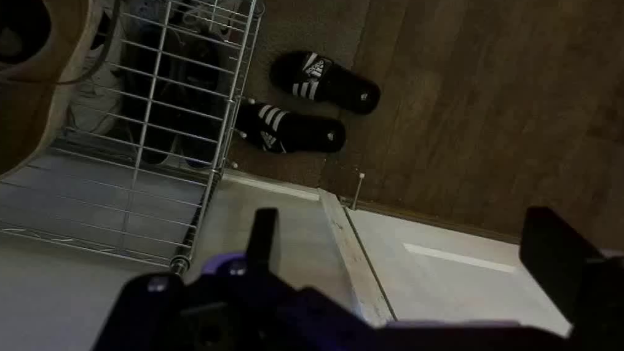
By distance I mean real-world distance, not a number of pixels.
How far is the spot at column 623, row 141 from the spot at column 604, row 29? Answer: 1.3 feet
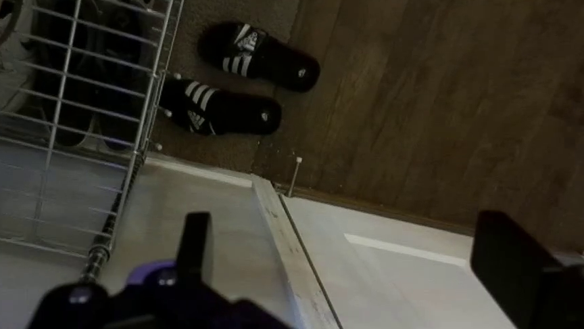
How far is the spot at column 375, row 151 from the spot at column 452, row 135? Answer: 0.8 feet
